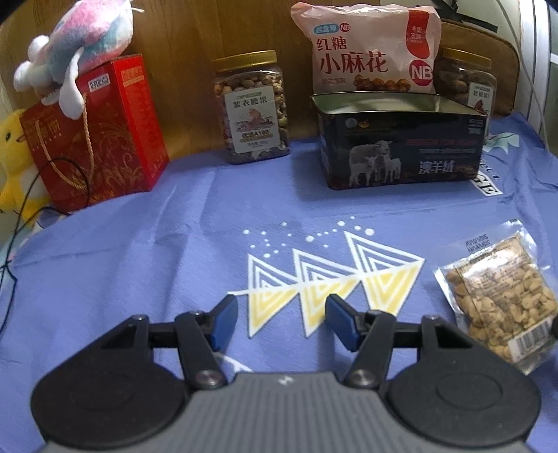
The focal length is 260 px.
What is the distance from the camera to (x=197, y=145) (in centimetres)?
40.7

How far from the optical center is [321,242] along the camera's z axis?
20.9 cm

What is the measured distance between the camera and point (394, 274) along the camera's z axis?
0.579ft

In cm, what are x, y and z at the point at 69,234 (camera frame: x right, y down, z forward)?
(-28.5, -0.7, 25.5)

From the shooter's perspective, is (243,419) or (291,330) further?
(291,330)

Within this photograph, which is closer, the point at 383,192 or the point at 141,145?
the point at 383,192

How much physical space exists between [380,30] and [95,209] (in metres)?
0.473

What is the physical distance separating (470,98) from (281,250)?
390 millimetres

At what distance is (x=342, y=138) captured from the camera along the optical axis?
0.232 m

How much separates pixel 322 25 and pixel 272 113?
0.157 m

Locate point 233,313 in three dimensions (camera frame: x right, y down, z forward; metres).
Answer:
(-0.027, 0.038, 0.130)

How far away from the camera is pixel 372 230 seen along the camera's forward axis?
0.213 meters

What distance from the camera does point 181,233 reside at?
0.756 ft

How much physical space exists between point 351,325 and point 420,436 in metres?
0.066

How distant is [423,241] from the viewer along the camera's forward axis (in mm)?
196

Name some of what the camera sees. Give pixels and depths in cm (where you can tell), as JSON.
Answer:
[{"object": "plush toy", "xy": [73, 35]}, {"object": "cloth", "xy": [335, 272], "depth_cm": 18.6}, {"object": "nut jar", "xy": [253, 108], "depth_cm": 30.2}, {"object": "pink snack bag", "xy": [366, 49], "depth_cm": 27.6}, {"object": "open dark tin box", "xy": [401, 143], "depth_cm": 23.3}, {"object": "red gift box", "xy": [101, 136], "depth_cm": 25.7}]

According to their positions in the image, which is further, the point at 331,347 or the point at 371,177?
the point at 371,177

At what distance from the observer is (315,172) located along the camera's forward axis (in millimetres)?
306
